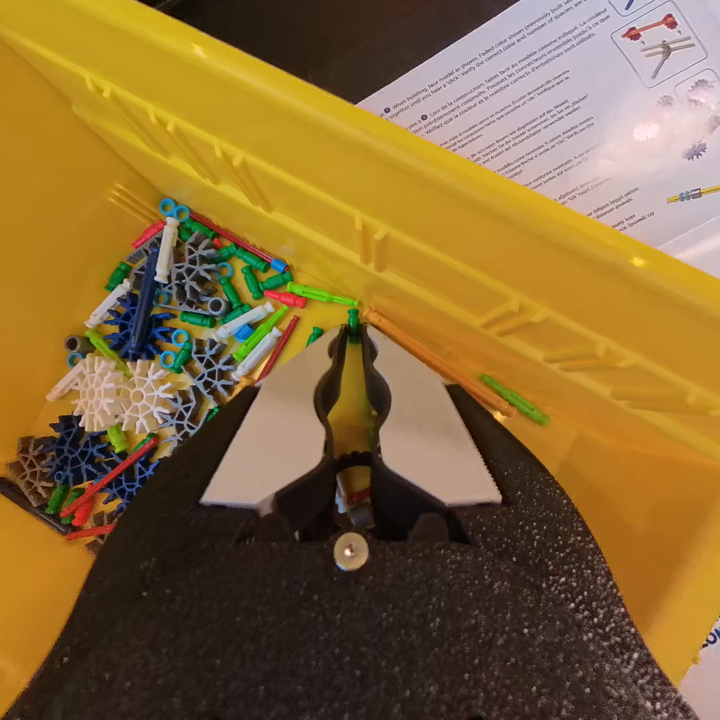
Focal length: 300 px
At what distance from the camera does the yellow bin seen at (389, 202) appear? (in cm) About 7.0 cm from the camera.
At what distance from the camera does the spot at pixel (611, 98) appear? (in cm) About 14.9 cm from the camera.
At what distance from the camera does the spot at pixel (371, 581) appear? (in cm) About 4.9 cm from the camera.
